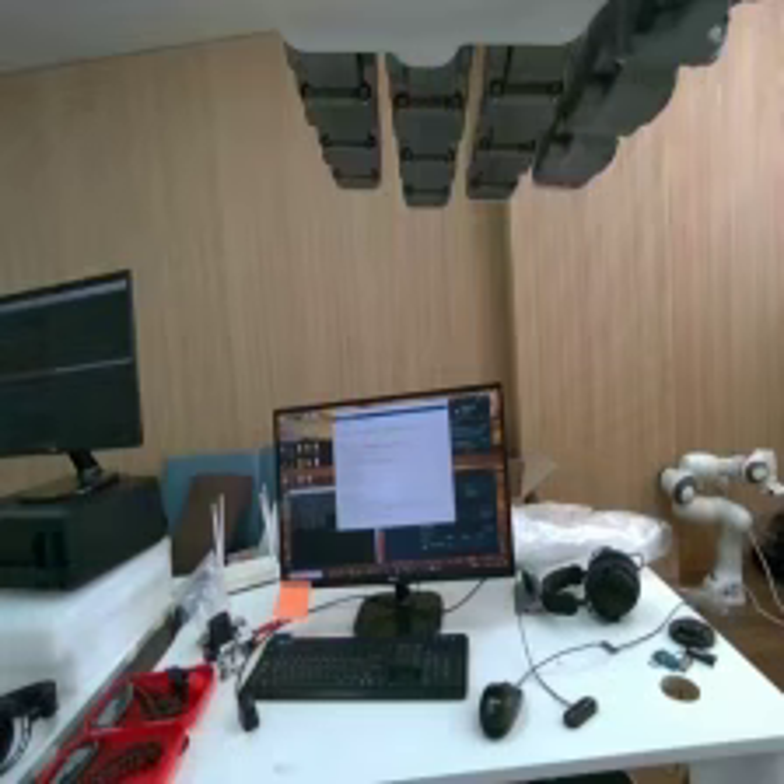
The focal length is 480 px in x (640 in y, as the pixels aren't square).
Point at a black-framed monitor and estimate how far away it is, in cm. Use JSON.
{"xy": [400, 491], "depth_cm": 109.2}
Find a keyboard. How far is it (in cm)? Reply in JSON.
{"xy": [288, 666], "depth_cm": 98.0}
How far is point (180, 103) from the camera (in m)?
2.788
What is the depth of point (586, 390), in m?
2.608
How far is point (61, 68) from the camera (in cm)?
279.5
